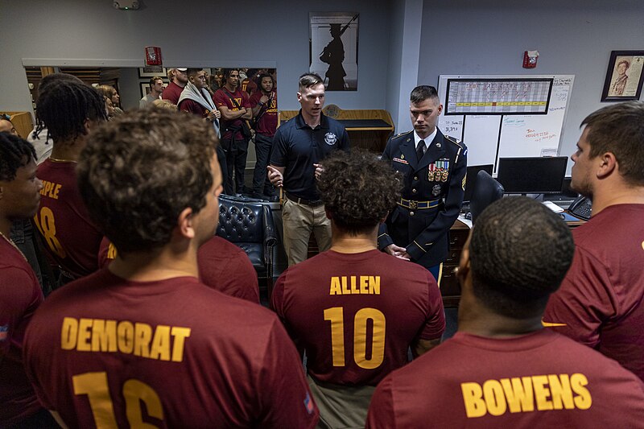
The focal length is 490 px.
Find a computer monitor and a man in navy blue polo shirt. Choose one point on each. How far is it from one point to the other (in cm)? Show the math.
Computer monitor: pixel (532, 175), depth ≈ 344.4 cm
Man in navy blue polo shirt: pixel (305, 168), depth ≈ 291.1 cm
Offset in the image plane ≈ 157.6 cm
Depth offset = 344.4 − 291.1 = 53.3 cm
Straight-line distance = √(offset in the image plane² + depth offset²) = √(157.6² + 53.3²) = 166.4 cm
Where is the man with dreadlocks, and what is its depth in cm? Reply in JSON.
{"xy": [59, 175], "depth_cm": 183.5}
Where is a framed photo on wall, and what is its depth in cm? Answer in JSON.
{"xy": [334, 49], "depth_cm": 404.3}
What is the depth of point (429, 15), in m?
3.662
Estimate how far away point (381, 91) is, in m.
4.164
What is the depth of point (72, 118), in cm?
188.9
